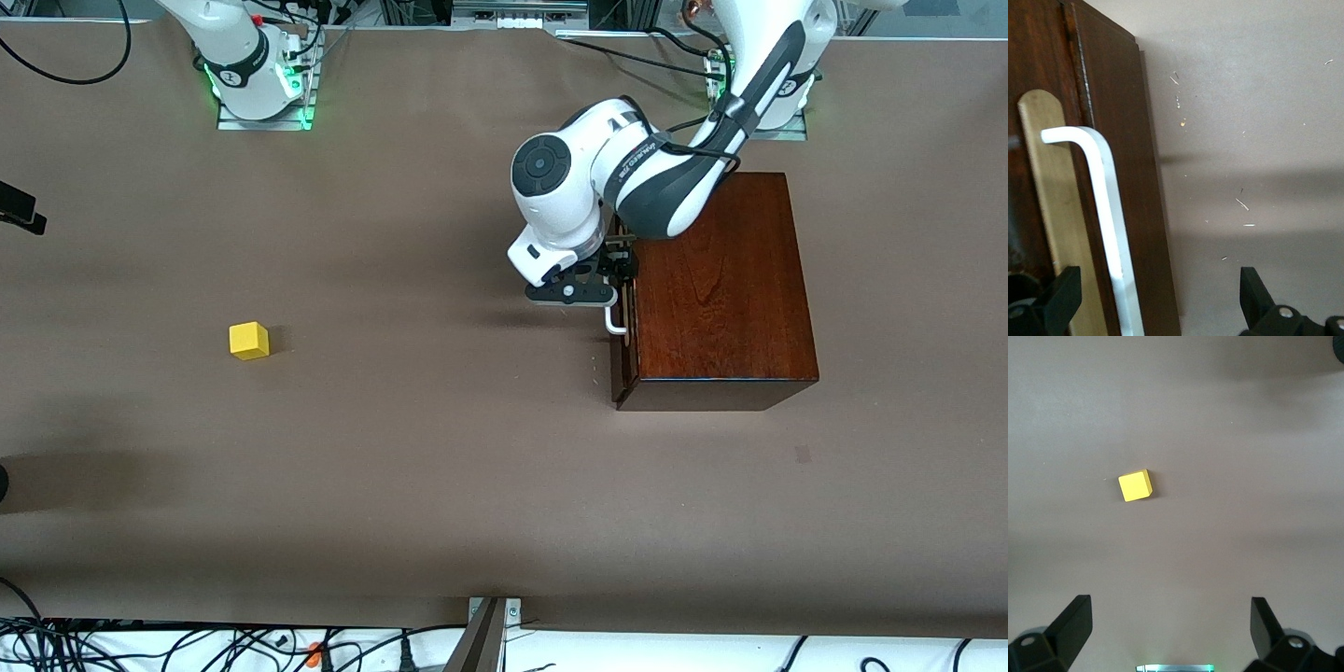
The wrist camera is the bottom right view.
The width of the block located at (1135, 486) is 6.0 centimetres.
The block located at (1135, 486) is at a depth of 51.4 centimetres.
